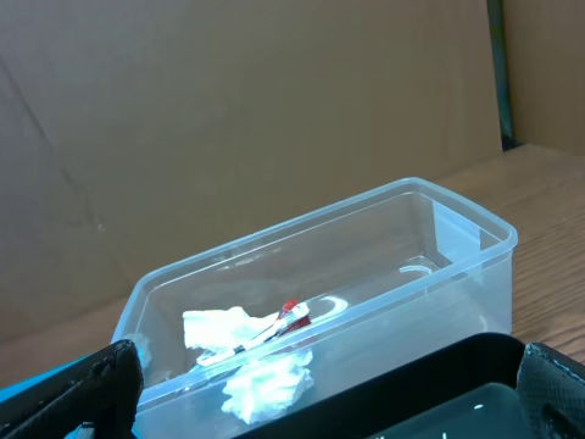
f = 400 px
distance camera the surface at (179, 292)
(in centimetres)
41.9 centimetres.
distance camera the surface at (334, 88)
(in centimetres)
58.6 centimetres.
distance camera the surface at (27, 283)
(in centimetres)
59.8 centimetres.
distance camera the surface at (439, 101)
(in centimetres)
62.3 centimetres.
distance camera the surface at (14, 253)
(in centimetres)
58.1 centimetres.
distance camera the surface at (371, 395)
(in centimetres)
26.8 centimetres.
